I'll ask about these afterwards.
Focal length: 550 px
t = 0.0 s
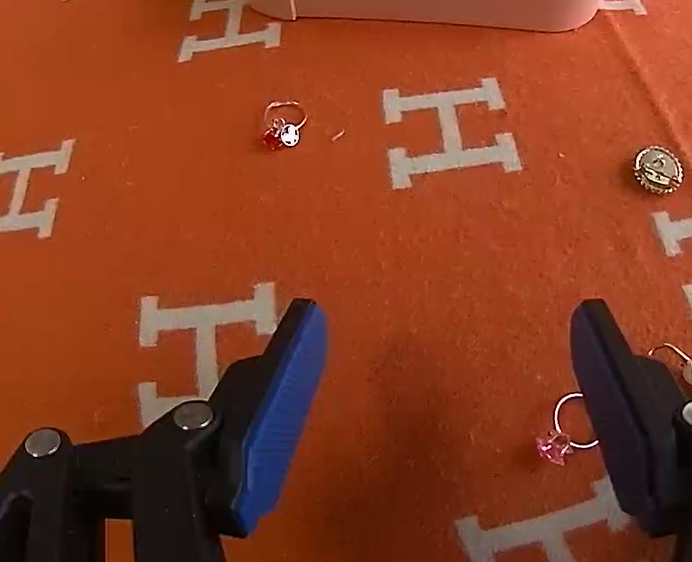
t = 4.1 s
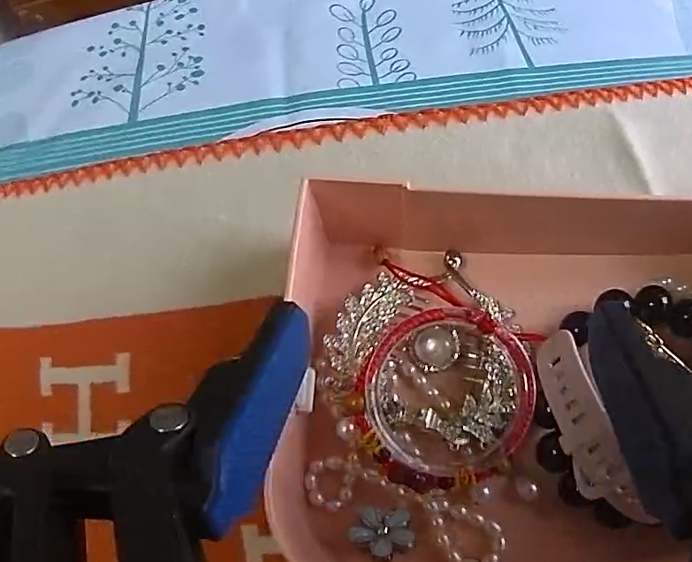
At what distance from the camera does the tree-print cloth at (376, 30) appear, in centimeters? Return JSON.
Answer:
{"value_cm": 26.6}
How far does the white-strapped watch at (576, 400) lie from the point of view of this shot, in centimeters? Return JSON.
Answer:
{"value_cm": 14.4}
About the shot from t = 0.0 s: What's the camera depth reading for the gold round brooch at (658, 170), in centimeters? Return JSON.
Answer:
{"value_cm": 16.6}
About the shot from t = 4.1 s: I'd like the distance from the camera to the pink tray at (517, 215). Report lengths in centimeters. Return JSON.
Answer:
{"value_cm": 18.0}
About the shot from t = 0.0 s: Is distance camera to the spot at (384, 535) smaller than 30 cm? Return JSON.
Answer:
{"value": true}
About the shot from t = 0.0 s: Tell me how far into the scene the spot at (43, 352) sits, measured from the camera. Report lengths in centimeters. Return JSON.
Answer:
{"value_cm": 16.4}
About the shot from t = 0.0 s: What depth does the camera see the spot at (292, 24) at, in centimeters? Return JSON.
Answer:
{"value_cm": 21.4}
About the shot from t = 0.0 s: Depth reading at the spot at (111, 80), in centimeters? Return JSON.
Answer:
{"value_cm": 21.1}
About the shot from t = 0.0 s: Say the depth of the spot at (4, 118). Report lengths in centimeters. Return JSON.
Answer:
{"value_cm": 20.8}
